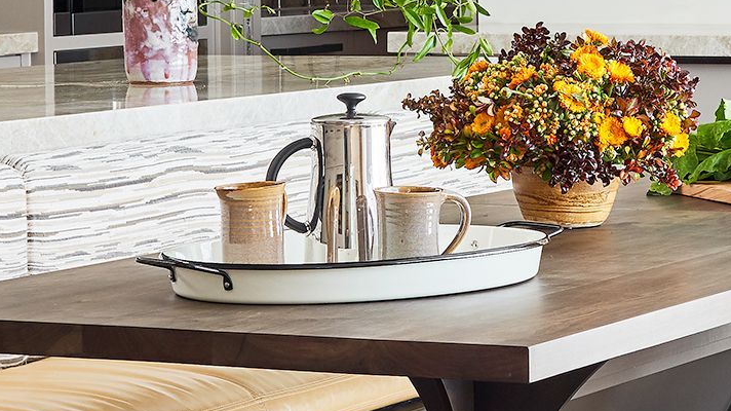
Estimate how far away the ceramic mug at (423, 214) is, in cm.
308.2
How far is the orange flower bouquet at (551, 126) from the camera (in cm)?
341.2
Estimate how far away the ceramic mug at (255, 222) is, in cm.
303.9
